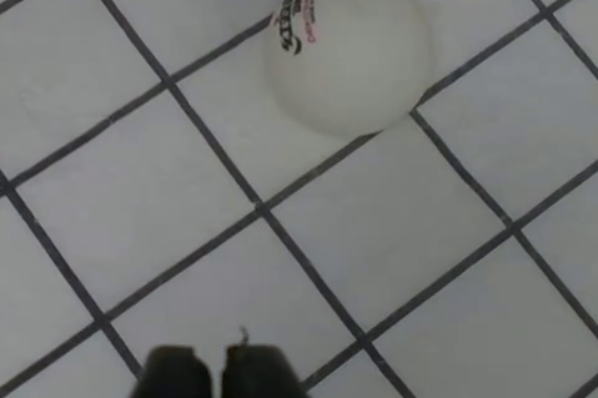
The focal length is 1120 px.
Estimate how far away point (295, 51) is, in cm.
25.6
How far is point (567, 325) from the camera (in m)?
0.274
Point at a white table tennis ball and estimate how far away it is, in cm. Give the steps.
Location: (346, 33)
Opposite edges: (268, 80), (428, 26)
Size in pixels = sqrt((428 - 268)^2 + (80 - 26)^2) = 169 px
Actual size ≈ 3.9 cm
Distance from the camera = focal length * actual size / size in pixels = 1120 * 3.9 / 169 = 25.8 cm
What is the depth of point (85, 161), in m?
0.273
